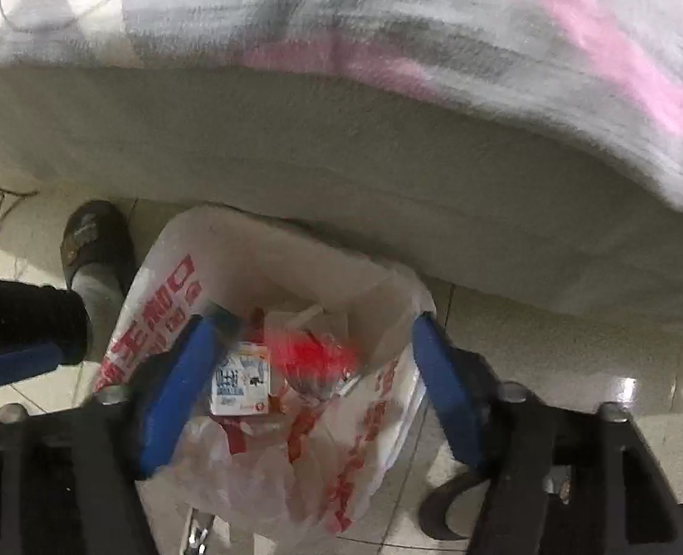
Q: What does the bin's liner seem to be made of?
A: Thin plastic
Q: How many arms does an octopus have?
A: Eight arms
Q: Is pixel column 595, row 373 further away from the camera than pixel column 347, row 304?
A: yes
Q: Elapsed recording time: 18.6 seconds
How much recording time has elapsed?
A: The elapsed recording time is 18.6 seconds.
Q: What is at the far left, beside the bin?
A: It is a foot wearing a dark slipper or clog.
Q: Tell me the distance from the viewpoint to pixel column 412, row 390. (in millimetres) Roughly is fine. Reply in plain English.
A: The picture puts pixel column 412, row 390 at a depth of 257 millimetres.
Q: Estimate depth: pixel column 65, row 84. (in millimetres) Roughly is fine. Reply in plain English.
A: The range from the camera to pixel column 65, row 84 is 107 millimetres.
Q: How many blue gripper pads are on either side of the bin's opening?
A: Two
